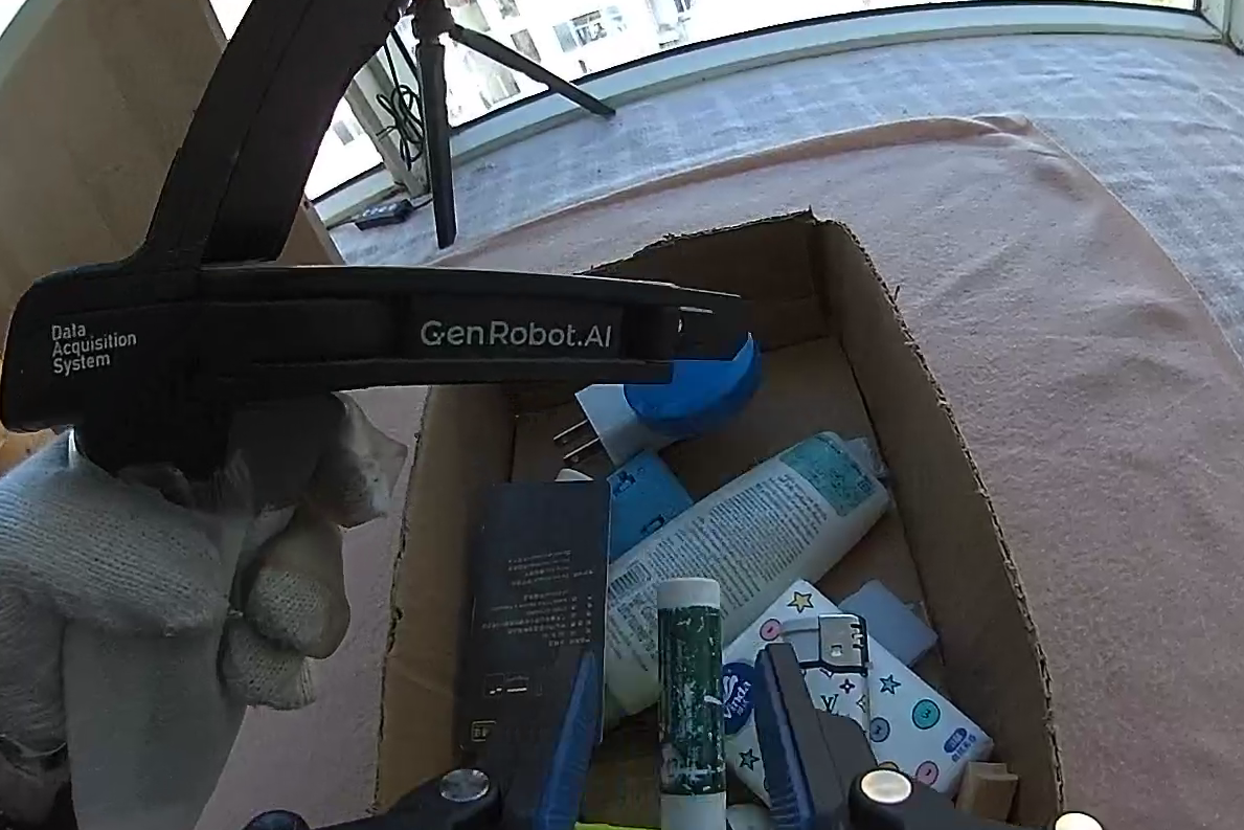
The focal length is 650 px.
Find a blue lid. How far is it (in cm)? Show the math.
Position in the image: (701, 397)
Opposite edges: (640, 419), (759, 362)
Size in the image = √((759 − 640)² + (419 − 362)²) = 132 px
Actual size ≈ 4.8 cm
Distance = focal length × actual size / size in the image = 650 × 4.8 / 132 = 23.6 cm
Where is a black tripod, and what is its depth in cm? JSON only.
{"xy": [434, 18], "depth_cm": 35.5}
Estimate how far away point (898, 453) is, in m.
0.215
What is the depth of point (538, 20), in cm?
45.9
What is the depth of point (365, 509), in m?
0.146
